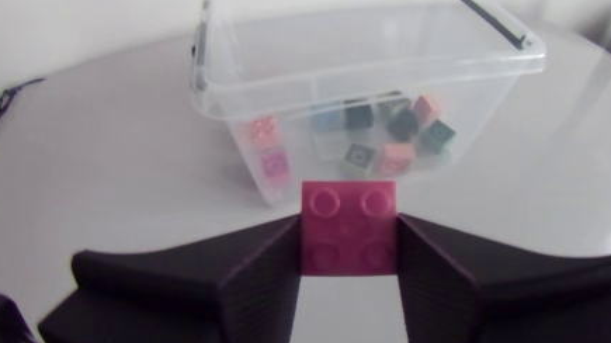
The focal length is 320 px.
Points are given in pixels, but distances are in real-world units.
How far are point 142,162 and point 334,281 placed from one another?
270mm

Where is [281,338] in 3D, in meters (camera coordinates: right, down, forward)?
(-0.008, 0.048, 0.083)

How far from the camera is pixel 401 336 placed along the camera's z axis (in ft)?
0.805

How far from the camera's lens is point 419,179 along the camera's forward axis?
34.0 centimetres

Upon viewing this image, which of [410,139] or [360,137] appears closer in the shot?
[360,137]

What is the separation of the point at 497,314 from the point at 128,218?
366 mm

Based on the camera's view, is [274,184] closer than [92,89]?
Yes

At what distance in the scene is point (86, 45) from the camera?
19.36 inches

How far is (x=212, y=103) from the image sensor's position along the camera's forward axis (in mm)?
172

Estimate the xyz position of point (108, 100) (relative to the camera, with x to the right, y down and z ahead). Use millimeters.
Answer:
(-324, -103, 439)

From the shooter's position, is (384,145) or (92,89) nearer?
(384,145)

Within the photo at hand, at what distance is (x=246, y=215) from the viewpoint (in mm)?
322

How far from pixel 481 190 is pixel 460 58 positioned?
200 mm

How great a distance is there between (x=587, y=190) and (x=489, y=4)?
0.292 metres

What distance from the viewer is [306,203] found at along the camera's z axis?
10.4 centimetres

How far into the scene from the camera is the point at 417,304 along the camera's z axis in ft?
0.256

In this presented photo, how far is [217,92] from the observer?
0.169m

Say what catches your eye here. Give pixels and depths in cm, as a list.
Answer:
- pink brick [351, 205]: 10.3 cm
